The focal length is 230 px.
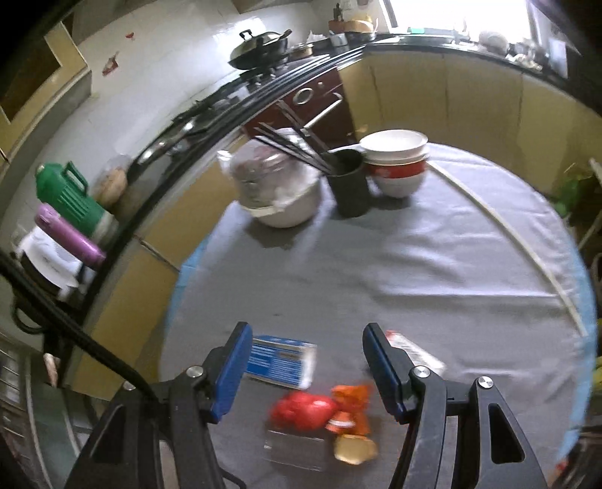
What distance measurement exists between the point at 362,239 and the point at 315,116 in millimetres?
666

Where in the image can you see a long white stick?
(516, 241)

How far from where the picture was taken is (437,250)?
0.328 m

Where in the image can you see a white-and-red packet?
(414, 352)

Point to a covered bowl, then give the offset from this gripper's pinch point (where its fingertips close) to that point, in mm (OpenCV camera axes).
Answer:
(278,188), offset (-44, -163, 236)

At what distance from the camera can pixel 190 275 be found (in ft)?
1.590

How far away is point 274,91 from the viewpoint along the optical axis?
0.601 metres

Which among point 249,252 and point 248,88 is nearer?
point 249,252

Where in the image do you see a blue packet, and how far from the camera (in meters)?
(280, 361), 0.288 meters

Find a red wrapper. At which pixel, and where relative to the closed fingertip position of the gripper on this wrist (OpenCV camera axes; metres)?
(301,410), offset (-0.005, 0.135, 0.107)

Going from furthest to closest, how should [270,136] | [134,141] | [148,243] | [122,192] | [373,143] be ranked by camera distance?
[134,141] → [122,192] → [148,243] → [373,143] → [270,136]

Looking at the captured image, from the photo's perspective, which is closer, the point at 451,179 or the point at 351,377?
the point at 351,377

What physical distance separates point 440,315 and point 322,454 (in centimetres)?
25.2

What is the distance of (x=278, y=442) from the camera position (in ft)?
0.853

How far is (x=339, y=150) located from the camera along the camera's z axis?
37.7 cm

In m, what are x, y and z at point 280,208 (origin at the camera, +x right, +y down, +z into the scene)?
(-0.040, -0.094, 0.374)

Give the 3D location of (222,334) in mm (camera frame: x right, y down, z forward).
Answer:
(-148, 123, 385)

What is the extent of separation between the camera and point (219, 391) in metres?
0.072

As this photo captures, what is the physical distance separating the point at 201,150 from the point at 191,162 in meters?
0.044

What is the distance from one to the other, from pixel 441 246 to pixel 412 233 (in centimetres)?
5.4

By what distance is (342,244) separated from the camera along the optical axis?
15.62 inches

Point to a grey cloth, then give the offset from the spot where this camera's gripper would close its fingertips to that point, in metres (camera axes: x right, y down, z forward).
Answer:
[395, 271], offset (0.138, -0.028, 0.208)

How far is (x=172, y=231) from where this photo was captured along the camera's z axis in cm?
54.9
